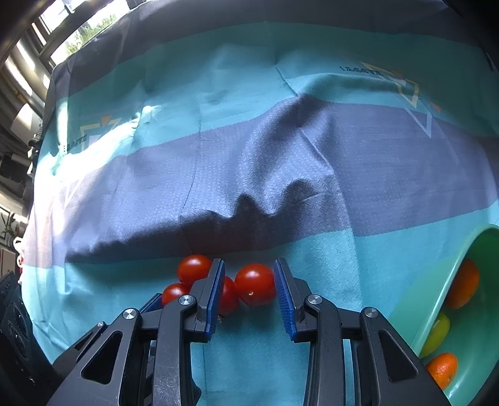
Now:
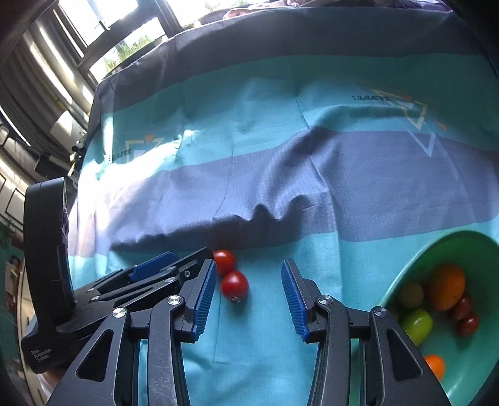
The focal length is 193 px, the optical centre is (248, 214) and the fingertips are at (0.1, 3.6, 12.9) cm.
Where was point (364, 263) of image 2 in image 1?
[376, 262]
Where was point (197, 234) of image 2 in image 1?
[160, 238]
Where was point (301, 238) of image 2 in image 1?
[305, 239]
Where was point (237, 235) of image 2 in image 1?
[215, 239]
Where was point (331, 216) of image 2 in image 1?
[341, 207]
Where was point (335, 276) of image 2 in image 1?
[354, 289]
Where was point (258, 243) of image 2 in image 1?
[244, 247]
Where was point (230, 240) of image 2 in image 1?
[206, 246]
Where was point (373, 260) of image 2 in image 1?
[385, 257]
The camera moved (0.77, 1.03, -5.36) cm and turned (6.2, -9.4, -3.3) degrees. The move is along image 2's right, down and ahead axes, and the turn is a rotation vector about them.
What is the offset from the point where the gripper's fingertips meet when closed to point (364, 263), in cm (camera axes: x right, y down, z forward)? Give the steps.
In image 1: (376, 262)
Lens distortion: too large to triangulate
Estimated depth: about 15.6 cm
Right of the camera: about 11.1 cm
Down from the camera: about 4.7 cm
From the fingertips = (right, down, depth) - fingertips = (11.1, 4.7, 15.6) - (0.1, 3.6, 12.9) = (11.0, 1.1, 2.7) cm
Is that point where the fingertips would close? no
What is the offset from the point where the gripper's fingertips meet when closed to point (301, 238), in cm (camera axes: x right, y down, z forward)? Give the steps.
In image 1: (305, 239)
Lens distortion: small
Corrected for the turn = (305, 239) rotated by (-6.2, 9.4, 3.3) degrees = (341, 268)
Shift in x = 341 - 301 = 40 px
Pixels from centre = 341 - 248 = 93 px
Depth = (focal length * move right - pixels from centre * move ahead) / shift = (193 * 0.77 - 93 * (-5.36)) / 40 = (148.61 - (-498.48)) / 40 = 647.09 / 40 = 16.2 cm
Right of the camera: about 4.6 cm
Down from the camera: about 2.1 cm
From the fingertips = (right, down, depth) - fingertips = (4.6, 2.1, 16.2) - (0.1, 3.6, 12.9) = (4.5, -1.5, 3.3) cm
Is that point where the fingertips would close? no
